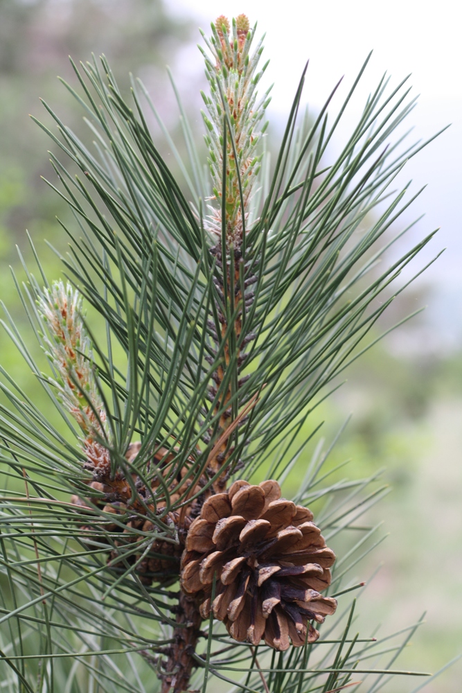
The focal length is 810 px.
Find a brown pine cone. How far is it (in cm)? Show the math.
Location: (258, 566)
Edge pixels: (217, 494), (304, 642)
Span in the image = sqrt((304 - 217)**2 + (642 - 494)**2) = 172 px
True span ~ 6.0 cm
Depth = focal length * true span / span in the image = 810 * 6.0 / 172 = 28.3 cm
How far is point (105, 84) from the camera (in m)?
0.283
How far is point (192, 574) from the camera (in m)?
0.287
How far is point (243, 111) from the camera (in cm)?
28.3
